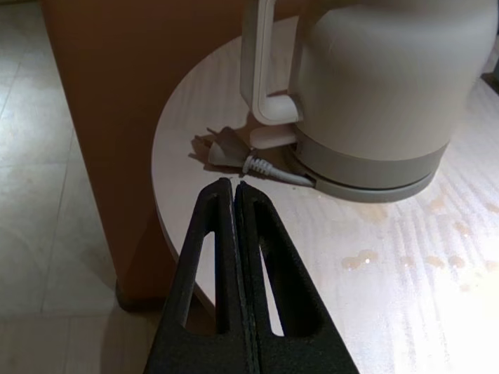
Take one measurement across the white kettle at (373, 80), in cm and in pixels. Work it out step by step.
Physical size ≈ 17.4 cm
Endpoints: (241, 80), (475, 80)
Apparent size = 475 − 241 = 234 px
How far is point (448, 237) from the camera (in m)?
0.382
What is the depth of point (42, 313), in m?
1.271
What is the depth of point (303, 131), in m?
0.398
